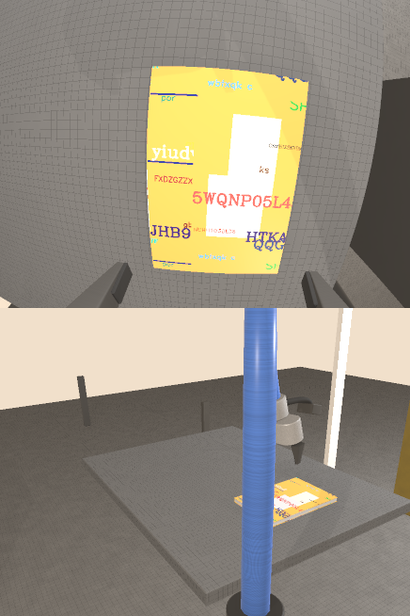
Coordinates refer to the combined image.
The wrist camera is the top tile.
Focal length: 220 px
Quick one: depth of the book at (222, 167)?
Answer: approximately 19.9 centimetres
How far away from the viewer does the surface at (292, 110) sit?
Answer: approximately 18.6 centimetres
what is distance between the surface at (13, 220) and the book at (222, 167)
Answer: approximately 32.5 centimetres
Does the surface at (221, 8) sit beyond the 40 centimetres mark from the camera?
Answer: no
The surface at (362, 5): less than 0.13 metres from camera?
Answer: no
